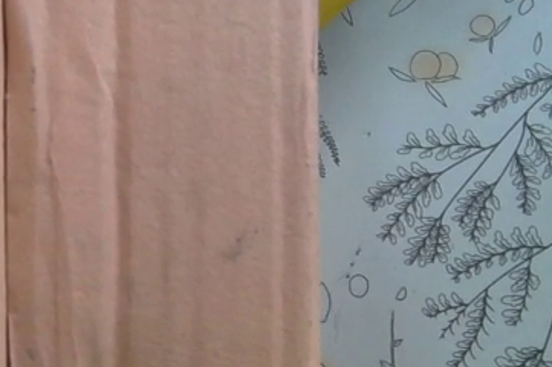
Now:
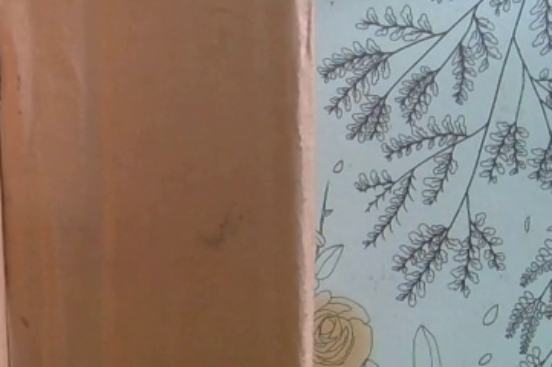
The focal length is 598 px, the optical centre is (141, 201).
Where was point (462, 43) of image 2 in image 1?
[517, 152]
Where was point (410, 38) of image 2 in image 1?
[458, 156]
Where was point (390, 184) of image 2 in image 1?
[463, 306]
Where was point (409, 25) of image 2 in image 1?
[454, 143]
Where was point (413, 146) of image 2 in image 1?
[482, 264]
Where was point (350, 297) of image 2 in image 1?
out of view
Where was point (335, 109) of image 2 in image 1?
[388, 235]
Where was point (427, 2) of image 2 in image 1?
[470, 118]
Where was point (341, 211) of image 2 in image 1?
[412, 340]
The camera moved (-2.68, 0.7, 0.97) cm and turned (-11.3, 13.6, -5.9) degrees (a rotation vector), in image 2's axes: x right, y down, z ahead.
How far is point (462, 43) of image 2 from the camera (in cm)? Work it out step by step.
In image 1: (517, 152)
Lens distortion: small
Without the rotation = (517, 152) rotated by (11.3, -13.6, 5.9) degrees = (358, 71)
Disparity in x = 358 - 462 = -104 px
Pixels from centre = 358 - 141 = 217 px
Depth = (focal length * move right - pixels from centre * move ahead) / disparity = (598 * (-2.68) - 217 * 0.97) / (-104) = (-1602.64 - 210.49) / (-104) = -1813.13 / (-104) = 17.4 cm
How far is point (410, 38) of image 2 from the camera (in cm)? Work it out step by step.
In image 1: (458, 156)
Lens distortion: small
Without the rotation = (458, 156) rotated by (11.3, -13.6, 5.9) degrees = (308, 68)
Disparity in x = 308 - 410 = -102 px
Pixels from centre = 308 - 141 = 167 px
Depth = (focal length * move right - pixels from centre * move ahead) / disparity = (598 * (-2.68) - 167 * 0.97) / (-102) = (-1602.64 - 161.99) / (-102) = -1764.63 / (-102) = 17.3 cm
